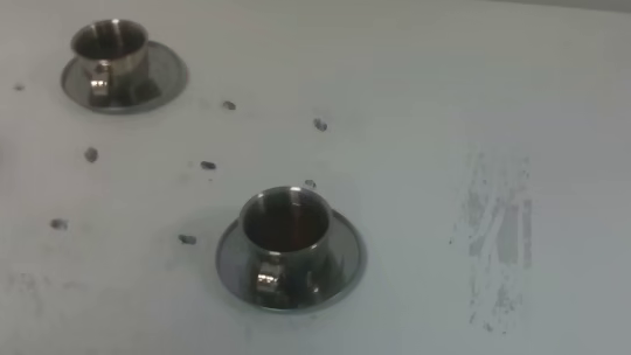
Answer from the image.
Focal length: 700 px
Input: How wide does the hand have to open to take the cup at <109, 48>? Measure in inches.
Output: 2.1 inches
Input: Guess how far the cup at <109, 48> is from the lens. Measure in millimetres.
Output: 572 millimetres
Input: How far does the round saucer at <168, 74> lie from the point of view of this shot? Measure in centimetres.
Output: 58.5 centimetres
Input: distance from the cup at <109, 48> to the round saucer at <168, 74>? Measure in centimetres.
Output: 4.9 centimetres
